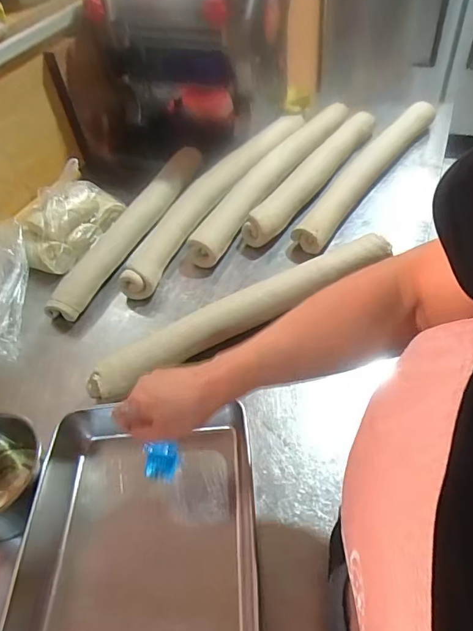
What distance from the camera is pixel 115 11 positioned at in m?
0.86

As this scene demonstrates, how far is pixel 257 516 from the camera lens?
515mm

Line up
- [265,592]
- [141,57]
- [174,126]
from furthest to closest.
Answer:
[174,126] → [141,57] → [265,592]

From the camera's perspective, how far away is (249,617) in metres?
0.45

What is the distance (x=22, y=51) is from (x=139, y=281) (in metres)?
0.47

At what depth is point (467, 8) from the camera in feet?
6.55

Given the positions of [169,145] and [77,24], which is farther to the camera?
[169,145]

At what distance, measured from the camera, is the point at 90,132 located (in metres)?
0.99

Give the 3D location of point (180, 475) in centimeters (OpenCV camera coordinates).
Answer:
(-6.9, 19.7, 55.9)

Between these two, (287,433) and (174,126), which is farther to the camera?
(174,126)

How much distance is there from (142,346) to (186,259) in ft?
0.70

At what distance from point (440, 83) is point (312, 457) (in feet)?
7.50

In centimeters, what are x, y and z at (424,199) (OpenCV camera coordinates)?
(40.2, -24.8, 95.7)

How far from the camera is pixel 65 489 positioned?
1.865 ft

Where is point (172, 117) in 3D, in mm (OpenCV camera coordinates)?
(-170, -525, 1195)

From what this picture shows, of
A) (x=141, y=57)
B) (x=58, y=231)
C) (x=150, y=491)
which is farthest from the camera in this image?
(x=141, y=57)

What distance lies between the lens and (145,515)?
21.06 inches

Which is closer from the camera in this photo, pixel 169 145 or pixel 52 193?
pixel 52 193

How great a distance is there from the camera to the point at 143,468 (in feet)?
1.85

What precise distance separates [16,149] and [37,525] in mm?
668

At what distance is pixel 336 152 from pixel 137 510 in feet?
2.80

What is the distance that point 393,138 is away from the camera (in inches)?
38.80

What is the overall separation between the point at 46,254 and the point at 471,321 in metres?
0.73
